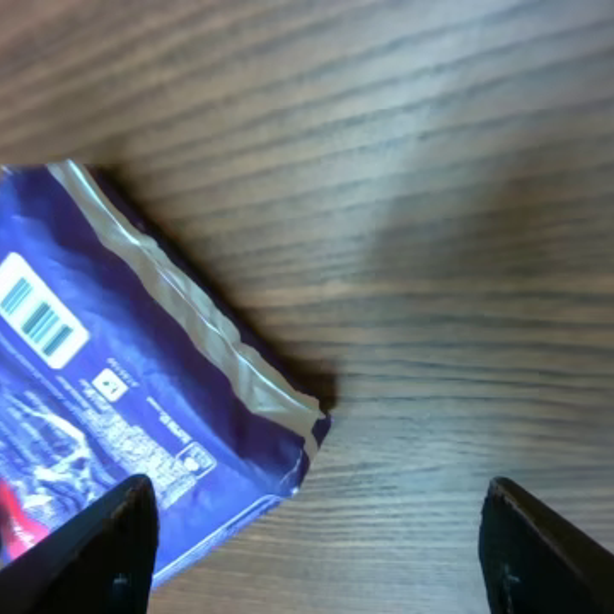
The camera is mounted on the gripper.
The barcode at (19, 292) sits 16.0 cm from the camera.
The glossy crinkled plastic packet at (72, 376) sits 16.4 cm from the camera.
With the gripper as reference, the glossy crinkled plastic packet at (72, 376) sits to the left.
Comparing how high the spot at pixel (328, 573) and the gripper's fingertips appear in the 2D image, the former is lower.
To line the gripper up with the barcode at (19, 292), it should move 8.6 cm left and 0.8 cm up.
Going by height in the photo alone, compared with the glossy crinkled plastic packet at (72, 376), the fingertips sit lower.
